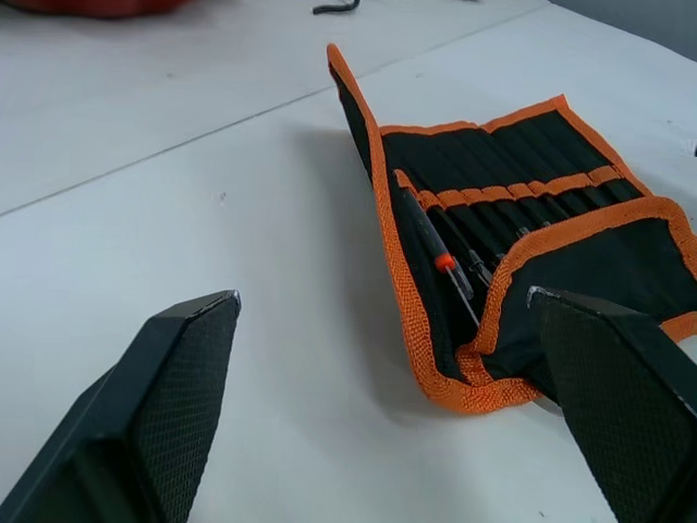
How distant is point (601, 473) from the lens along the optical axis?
0.073 metres

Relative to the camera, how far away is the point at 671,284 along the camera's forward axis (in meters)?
0.183

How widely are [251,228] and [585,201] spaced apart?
0.172 metres

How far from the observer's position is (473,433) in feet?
0.445

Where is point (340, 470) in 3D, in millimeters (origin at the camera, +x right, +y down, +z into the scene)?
(-2, 59, 121)

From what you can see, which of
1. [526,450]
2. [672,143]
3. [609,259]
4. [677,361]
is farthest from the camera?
[672,143]

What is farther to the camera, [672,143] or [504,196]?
[672,143]

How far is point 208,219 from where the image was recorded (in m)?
0.180

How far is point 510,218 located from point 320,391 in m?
0.124

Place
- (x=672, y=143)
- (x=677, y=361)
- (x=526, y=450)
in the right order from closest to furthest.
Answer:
1. (x=677, y=361)
2. (x=526, y=450)
3. (x=672, y=143)

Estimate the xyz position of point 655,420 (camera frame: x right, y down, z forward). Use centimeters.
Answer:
(4.5, 2.3, 6.2)

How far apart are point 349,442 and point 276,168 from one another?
0.135m

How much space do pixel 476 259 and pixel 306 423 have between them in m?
0.098

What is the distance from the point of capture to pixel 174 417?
0.066 m

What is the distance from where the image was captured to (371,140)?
188 millimetres

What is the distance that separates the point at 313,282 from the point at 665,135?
326mm

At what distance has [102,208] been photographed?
0.572ft

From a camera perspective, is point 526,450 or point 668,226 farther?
point 668,226

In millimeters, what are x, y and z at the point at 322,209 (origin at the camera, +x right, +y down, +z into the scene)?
(-12, -23, 196)

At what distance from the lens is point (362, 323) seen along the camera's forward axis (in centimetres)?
15.7

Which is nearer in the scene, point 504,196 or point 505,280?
point 505,280

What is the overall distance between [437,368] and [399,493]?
0.038 metres

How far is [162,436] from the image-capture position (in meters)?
0.062
